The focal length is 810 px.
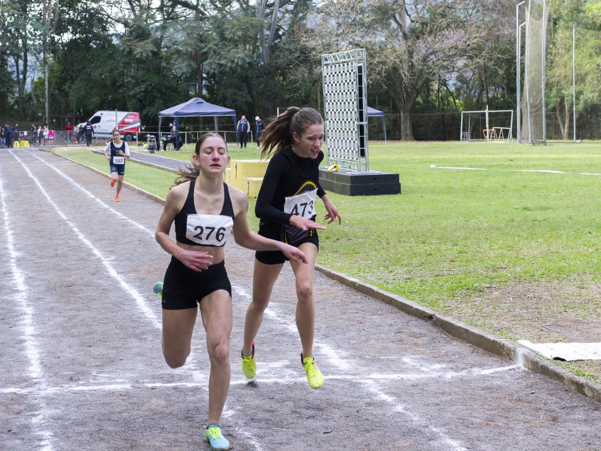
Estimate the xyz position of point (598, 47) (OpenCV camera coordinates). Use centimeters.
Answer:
(1930, -1149, 5270)

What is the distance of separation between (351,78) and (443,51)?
118 ft

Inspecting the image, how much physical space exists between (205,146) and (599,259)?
265 inches

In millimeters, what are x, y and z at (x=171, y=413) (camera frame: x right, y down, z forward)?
(-786, 1148, 4945)

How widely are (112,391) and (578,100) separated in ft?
179

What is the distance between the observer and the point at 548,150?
3997 centimetres

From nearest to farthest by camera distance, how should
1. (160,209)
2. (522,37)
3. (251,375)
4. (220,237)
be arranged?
(220,237)
(251,375)
(160,209)
(522,37)

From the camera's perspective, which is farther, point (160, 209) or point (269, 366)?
point (160, 209)

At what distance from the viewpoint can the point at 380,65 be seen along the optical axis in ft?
180

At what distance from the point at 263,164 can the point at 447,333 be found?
14.3m

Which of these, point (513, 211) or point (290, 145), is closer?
point (290, 145)

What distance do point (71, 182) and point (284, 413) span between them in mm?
23881

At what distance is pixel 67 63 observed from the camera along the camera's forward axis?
2723 inches

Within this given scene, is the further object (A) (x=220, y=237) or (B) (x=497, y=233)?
(B) (x=497, y=233)

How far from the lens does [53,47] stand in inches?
2693

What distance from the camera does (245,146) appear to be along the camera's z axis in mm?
48437

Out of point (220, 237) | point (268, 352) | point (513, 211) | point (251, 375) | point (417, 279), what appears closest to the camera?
point (220, 237)

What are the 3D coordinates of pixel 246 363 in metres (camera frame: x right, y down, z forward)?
(-0.36, 0.94, 5.48)

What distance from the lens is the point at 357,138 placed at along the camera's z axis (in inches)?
799

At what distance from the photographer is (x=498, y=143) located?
50.5 m

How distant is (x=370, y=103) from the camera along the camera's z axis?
67376mm

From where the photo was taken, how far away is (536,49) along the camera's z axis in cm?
4442

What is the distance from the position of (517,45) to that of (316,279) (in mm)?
40786
